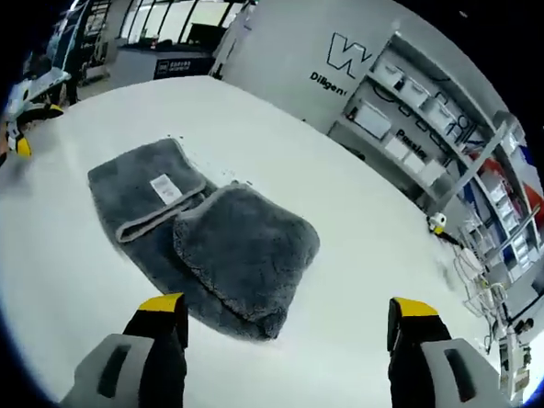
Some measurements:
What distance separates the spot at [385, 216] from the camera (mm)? about 532 mm
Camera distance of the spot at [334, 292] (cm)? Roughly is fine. about 28 cm
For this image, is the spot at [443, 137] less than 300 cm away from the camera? yes
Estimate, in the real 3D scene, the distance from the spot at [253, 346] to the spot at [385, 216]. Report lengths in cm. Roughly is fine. about 53 cm
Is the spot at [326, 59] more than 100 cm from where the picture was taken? yes
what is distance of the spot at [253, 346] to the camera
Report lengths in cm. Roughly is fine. about 18 cm
